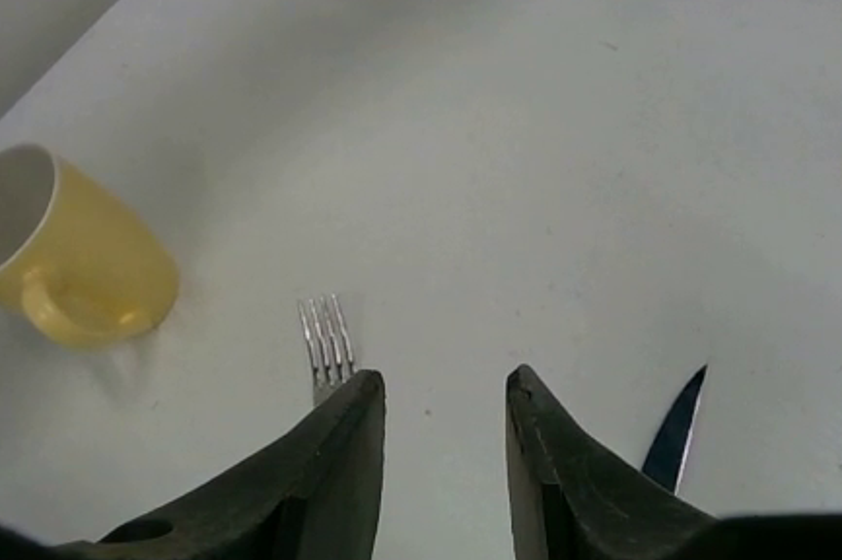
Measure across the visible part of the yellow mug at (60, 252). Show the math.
Actual size ≈ 7.6 cm
Opposite edges: (25, 316), (98, 185)
Size in pixels = √((98 - 25)² + (316 - 185)²) = 150 px
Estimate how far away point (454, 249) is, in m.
0.39
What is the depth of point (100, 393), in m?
0.43
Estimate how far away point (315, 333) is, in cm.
39.4
